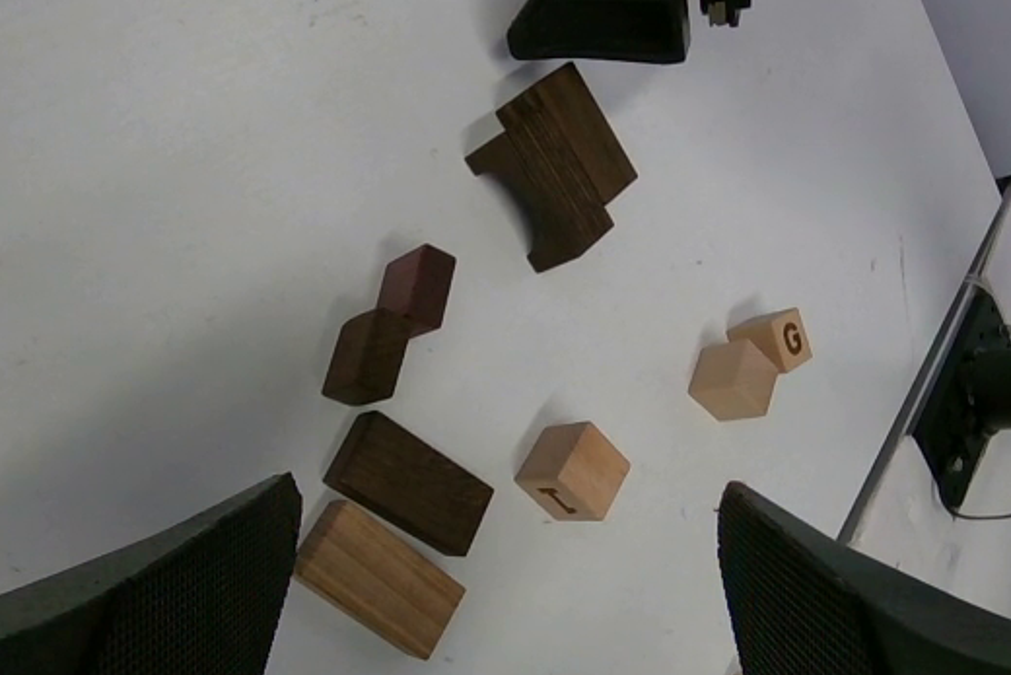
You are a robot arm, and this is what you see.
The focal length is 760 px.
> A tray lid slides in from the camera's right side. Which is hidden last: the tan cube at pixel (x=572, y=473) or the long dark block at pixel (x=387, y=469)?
the long dark block
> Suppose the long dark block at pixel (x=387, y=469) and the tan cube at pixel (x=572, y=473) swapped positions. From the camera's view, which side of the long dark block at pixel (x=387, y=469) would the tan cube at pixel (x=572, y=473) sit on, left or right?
left
